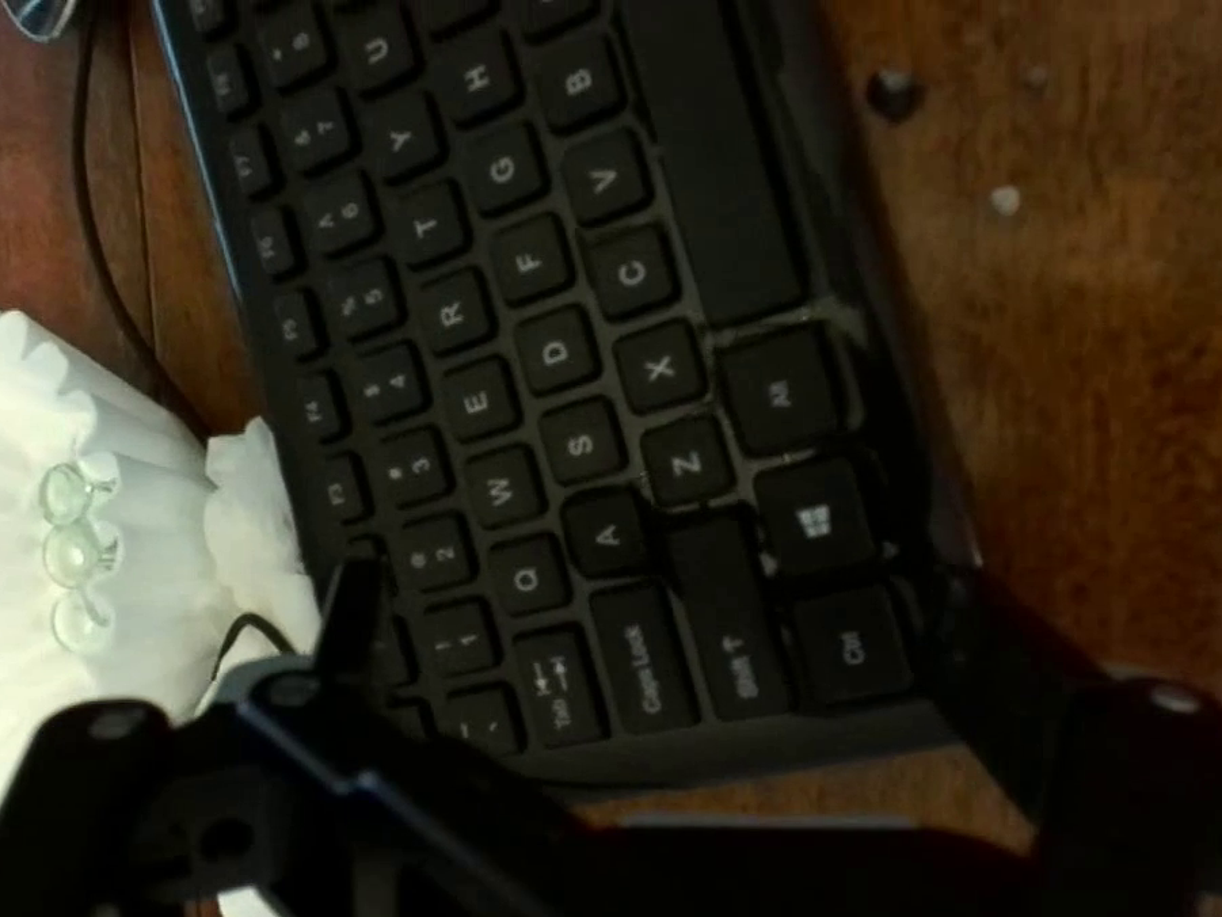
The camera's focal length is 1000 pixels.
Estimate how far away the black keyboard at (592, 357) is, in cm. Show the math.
True size ≈ 13.0 cm
Edge pixels: (280, 444), (890, 276)
Apparent size = √((890 - 280)² + (444 - 276)²) = 633 px
Distance = focal length · true size / apparent size = 1000 · 13.0 / 633 = 20.5 cm
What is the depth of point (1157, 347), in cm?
16.7
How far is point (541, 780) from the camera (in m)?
0.211
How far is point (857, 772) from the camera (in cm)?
19.8
